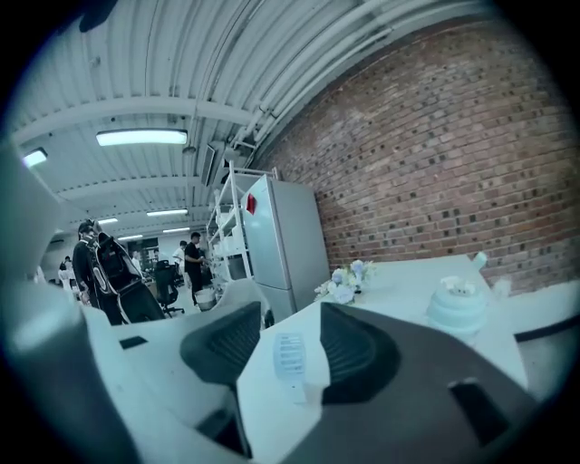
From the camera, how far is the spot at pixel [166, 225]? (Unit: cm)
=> 373.4 cm
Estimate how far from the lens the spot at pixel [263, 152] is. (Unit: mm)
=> 2051 mm
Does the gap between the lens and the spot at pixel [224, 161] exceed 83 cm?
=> yep
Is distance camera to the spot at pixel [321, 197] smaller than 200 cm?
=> yep
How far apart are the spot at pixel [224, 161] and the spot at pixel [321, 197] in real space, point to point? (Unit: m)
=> 1.609 m
